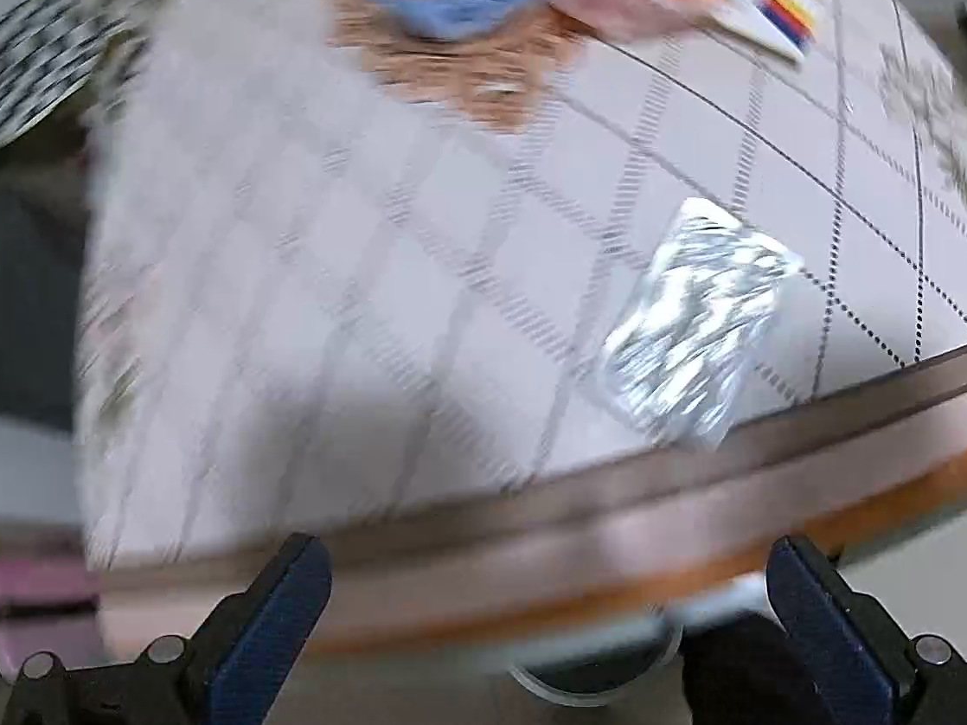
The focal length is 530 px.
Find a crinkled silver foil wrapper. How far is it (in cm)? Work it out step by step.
Location: (701, 325)
Endpoints: (632, 293), (753, 362)
Size in pixels = sqrt((753 - 632)**2 + (362 - 293)**2) = 139 px
Actual size ~ 6.7 cm
Depth = focal length * actual size / size in pixels = 530 * 6.7 / 139 = 25.5 cm
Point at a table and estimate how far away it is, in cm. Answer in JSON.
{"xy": [386, 312], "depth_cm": 25.9}
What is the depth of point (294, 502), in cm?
23.8
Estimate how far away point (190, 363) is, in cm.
26.2
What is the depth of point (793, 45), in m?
0.29
